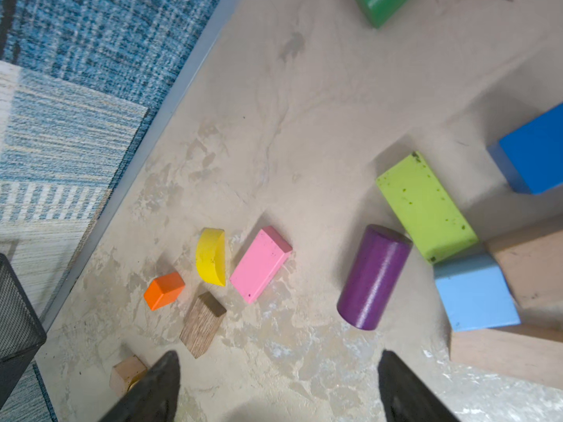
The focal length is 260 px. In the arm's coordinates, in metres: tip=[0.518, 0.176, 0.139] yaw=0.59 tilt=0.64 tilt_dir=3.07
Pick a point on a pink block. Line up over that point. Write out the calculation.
Pink block: at (269, 249)
Going straight down, the gripper lands at: (351, 293)
Gap right in the image ≈ -0.071 m
Gap up in the image ≈ 0.018 m
Image right, in the arm's axes = (cos(yaw), sin(yaw)) = (cos(0.59), sin(0.59)) = (0.831, 0.556)
Image up, in the arm's axes = (-sin(yaw), cos(yaw)) = (-0.556, 0.831)
Move = gap right · image right + gap up · image up = -0.071 · (0.831, 0.556) + 0.018 · (-0.556, 0.831) = (-0.069, -0.025) m
Target = tip + move = (0.518, 0.176) + (-0.069, -0.025) = (0.449, 0.151) m
Distance to move = √((-0.069)² + (-0.025)²) = 0.073 m
Lined up before the move (within 0.02 m)? 0.073 ≥ 0.02, so no
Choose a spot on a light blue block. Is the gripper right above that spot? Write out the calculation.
Light blue block: at (470, 282)
Going straight down, the gripper lands at: (351, 293)
Gap right in the image ≈ 0.062 m
Gap up in the image ≈ 0.017 m
Image right, in the arm's axes = (cos(yaw), sin(yaw)) = (cos(0.59), sin(0.59)) = (0.831, 0.556)
Image up, in the arm's axes = (-sin(yaw), cos(yaw)) = (-0.556, 0.831)
Move = gap right · image right + gap up · image up = 0.062 · (0.831, 0.556) + 0.017 · (-0.556, 0.831) = (0.042, 0.049) m
Target = tip + move = (0.518, 0.176) + (0.042, 0.049) = (0.560, 0.225) m
Distance to move = √(0.042² + 0.049²) = 0.065 m
Lined up (within 0.02 m)? 0.065 ≥ 0.02, so no
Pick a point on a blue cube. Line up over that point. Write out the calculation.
Blue cube: at (559, 147)
Going straight down, the gripper lands at: (351, 293)
Gap right in the image ≈ 0.091 m
Gap up in the image ≈ 0.080 m
Image right, in the arm's axes = (cos(yaw), sin(yaw)) = (cos(0.59), sin(0.59)) = (0.831, 0.556)
Image up, in the arm's axes = (-sin(yaw), cos(yaw)) = (-0.556, 0.831)
Move = gap right · image right + gap up · image up = 0.091 · (0.831, 0.556) + 0.080 · (-0.556, 0.831) = (0.031, 0.117) m
Target = tip + move = (0.518, 0.176) + (0.031, 0.117) = (0.549, 0.293) m
Distance to move = √(0.031² + 0.117²) = 0.121 m
Lined up before the move (within 0.02 m)? 0.121 ≥ 0.02, so no
